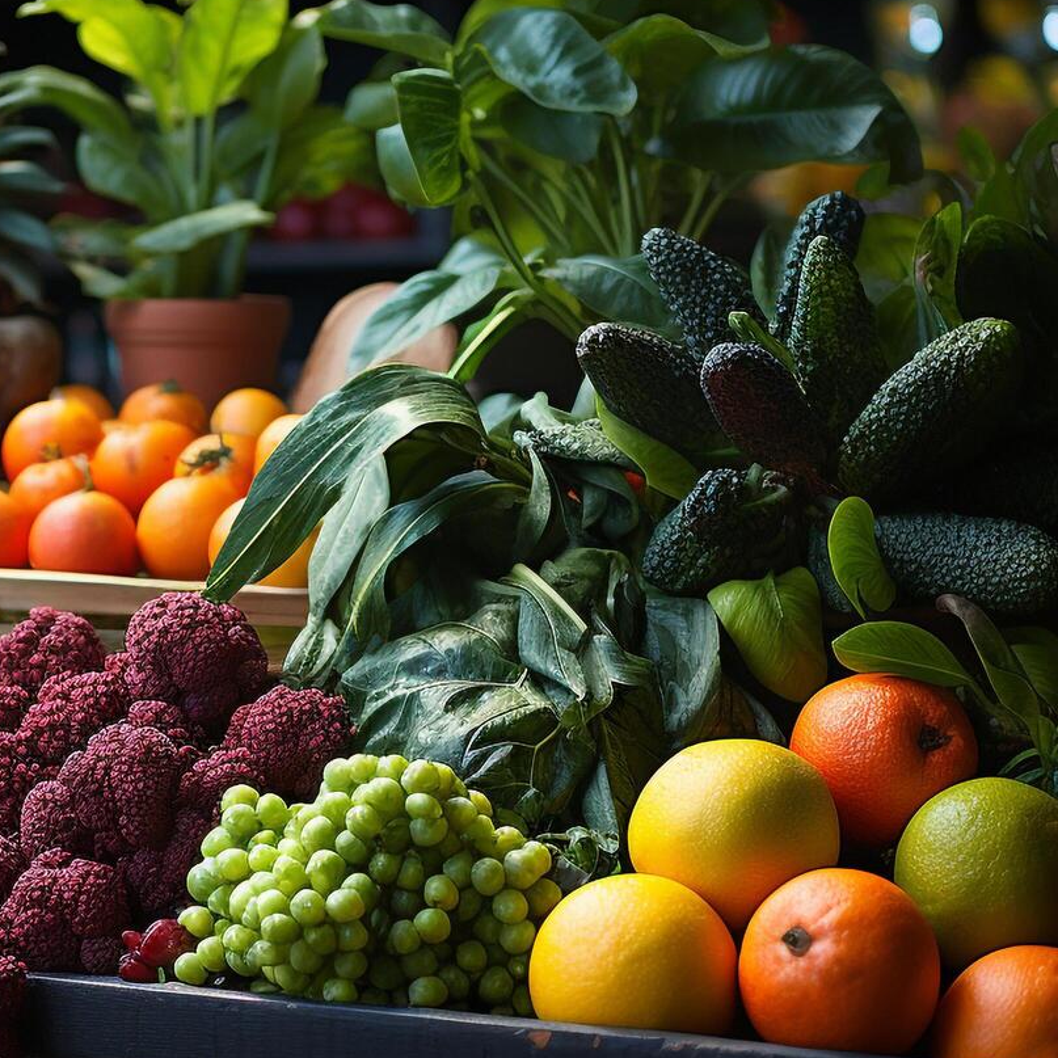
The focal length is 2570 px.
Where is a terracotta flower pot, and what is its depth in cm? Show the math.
Position in the image: (198, 342)
Opposite edges: (116, 342), (283, 342)
Size in the image = 283 - 116 = 167 px
Actual size ~ 8.8 cm
Distance = focal length * actual size / size in the image = 2570 * 8.8 / 167 = 135.4 cm
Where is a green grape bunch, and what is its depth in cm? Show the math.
Position in the image: (369, 894)
Opposite edges: (185, 885), (559, 898)
Size in the image = sqrt((559 - 185)**2 + (898 - 885)**2) = 374 px
Actual size ~ 13.2 cm
Distance = focal length * actual size / size in the image = 2570 * 13.2 / 374 = 90.7 cm
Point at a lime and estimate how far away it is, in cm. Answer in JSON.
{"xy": [997, 869], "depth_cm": 89.7}
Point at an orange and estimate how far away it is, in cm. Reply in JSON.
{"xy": [1040, 1015], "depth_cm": 85.5}
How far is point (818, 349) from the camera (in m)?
0.99
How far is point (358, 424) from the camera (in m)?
1.05
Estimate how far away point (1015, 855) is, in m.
0.90
